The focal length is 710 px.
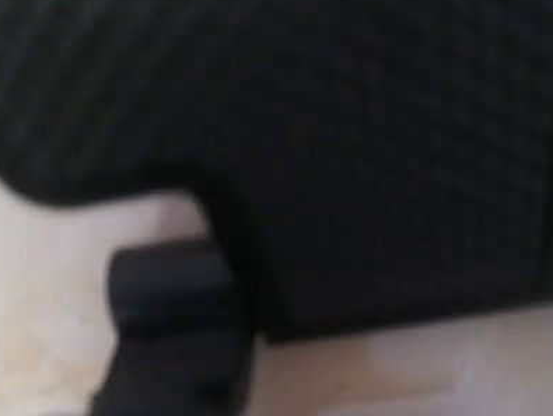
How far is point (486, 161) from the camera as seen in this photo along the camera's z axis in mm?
61

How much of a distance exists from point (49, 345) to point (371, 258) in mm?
50

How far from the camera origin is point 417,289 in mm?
74

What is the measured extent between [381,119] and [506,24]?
0.041ft

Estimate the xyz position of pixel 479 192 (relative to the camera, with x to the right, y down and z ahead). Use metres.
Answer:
(0.018, -0.001, 0.063)

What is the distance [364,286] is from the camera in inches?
2.89

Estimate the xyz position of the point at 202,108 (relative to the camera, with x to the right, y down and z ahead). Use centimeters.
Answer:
(-0.6, -0.8, 5.5)

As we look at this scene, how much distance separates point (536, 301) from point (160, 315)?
43mm

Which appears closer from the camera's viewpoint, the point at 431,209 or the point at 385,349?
the point at 431,209

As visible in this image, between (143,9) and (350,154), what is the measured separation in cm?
2.1

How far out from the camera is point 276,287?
7.4 cm

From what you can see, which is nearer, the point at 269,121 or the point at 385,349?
the point at 269,121

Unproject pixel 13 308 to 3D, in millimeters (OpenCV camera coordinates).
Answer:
(-37, 14, 96)

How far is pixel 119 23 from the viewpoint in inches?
1.94

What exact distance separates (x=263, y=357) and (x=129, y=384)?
2.3cm

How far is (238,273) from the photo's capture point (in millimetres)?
73

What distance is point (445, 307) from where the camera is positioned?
0.251ft

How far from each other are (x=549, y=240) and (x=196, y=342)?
1.56 inches

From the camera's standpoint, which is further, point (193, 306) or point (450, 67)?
point (193, 306)

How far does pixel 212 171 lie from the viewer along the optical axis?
6.1cm

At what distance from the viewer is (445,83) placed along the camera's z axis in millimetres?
54
